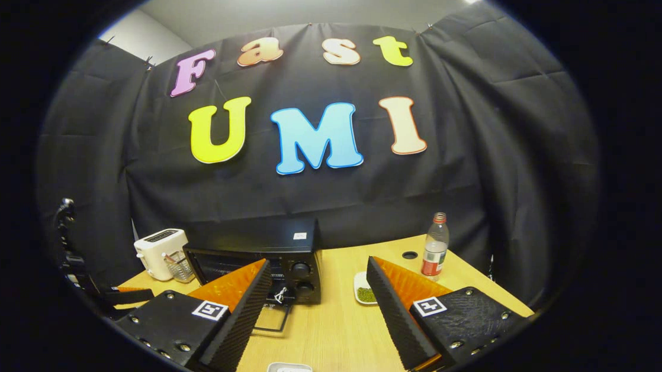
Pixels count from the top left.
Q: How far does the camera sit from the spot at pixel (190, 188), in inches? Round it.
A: It's about 26 inches away.
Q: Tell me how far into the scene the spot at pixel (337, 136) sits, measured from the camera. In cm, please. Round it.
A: Roughly 65 centimetres from the viewpoint.
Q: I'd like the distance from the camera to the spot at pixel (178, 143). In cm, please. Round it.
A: 63 centimetres, roughly.
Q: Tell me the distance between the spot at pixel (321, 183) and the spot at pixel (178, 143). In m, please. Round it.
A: 0.68 metres
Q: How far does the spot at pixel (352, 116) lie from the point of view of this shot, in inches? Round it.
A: The spot at pixel (352, 116) sits about 26 inches away.
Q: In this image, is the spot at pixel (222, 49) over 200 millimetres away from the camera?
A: Yes
